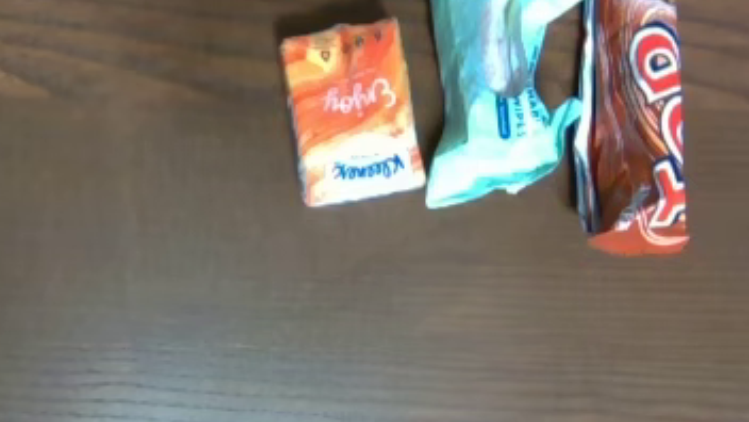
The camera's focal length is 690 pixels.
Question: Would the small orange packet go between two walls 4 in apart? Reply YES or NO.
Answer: YES

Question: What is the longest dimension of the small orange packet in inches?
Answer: In the real world, the longest dimension of the small orange packet is about 2.9 in.

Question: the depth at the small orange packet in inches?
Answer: Measured from the camera, the small orange packet is 11.6 in away.

